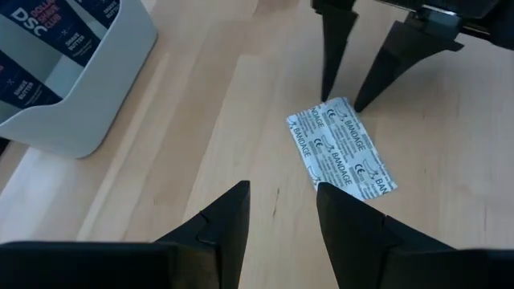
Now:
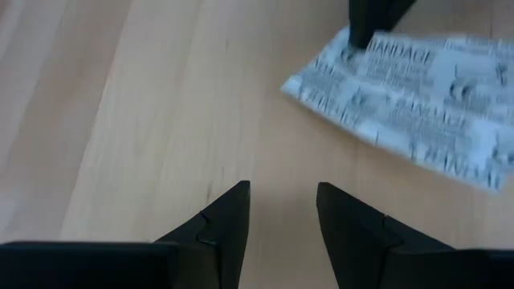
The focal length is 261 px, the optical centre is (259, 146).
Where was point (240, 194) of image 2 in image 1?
on the gripper
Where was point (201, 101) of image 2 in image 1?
[276, 132]
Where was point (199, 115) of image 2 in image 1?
[274, 140]
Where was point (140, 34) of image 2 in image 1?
[238, 88]
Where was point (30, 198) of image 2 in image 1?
[167, 181]
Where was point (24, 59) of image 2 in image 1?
[164, 97]
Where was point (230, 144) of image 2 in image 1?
[293, 159]
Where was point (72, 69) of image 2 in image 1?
[194, 106]
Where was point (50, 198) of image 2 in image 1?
[180, 182]
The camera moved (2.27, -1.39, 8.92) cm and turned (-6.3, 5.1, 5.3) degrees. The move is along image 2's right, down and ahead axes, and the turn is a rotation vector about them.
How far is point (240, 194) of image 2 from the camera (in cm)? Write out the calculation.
Same point in image 1: it moves with the camera, so can't triangulate
Depth by eye ≈ 8.9 cm
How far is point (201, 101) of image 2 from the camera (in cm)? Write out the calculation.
Same point in image 1: (276, 132)
Lens distortion: small
With the camera's turn undone = (276, 132) rotated by (6.3, -5.1, -5.3) degrees = (250, 103)
Disparity in x = 250 − 201 = 49 px
Pixels from centre = 250 − 259 = -9 px
Depth = (focal length × move right − pixels from centre × move ahead) ÷ disparity = (261 × 2.27 − (-9) × 8.92) ÷ 49 = (592.47 − (-80.28)) ÷ 49 = 672.75 ÷ 49 = 13.7 cm
